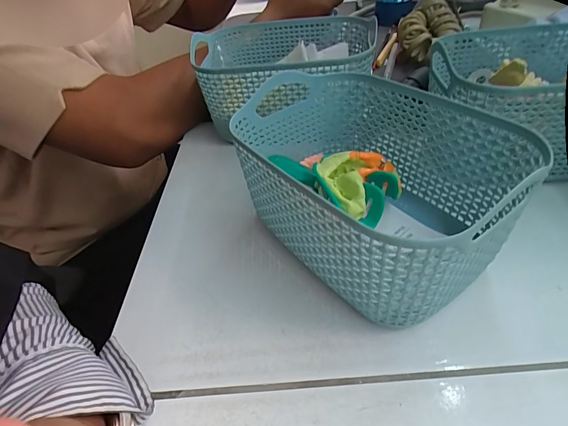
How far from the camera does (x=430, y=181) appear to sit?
256 millimetres

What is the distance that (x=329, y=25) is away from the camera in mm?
372

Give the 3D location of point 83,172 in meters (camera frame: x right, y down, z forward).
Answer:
(-0.274, -0.055, 0.496)

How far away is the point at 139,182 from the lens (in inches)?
22.57

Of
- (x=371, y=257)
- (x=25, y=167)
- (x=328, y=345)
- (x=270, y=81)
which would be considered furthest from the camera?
(x=25, y=167)

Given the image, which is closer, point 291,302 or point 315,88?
point 291,302

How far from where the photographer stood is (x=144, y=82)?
34.6cm

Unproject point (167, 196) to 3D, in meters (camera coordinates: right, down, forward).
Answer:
(-0.102, -0.015, 0.318)

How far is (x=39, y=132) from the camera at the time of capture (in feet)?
1.121

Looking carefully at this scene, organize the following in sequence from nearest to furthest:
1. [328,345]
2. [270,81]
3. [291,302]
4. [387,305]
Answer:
[387,305], [328,345], [291,302], [270,81]

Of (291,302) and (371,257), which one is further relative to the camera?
(291,302)

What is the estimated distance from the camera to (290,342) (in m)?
0.207

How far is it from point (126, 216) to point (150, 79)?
34.7 centimetres

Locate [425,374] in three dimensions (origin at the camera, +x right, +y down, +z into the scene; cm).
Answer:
(7.3, 8.3, 18.6)

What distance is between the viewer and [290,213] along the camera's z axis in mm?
206

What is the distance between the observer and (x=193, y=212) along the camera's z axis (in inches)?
11.92

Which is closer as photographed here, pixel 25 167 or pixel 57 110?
pixel 57 110

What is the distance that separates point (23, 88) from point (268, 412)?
0.331m

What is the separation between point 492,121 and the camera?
201mm

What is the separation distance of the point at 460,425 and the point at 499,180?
0.437 ft

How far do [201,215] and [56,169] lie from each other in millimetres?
299

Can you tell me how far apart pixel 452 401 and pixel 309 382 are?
0.230 feet

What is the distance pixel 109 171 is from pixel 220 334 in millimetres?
386
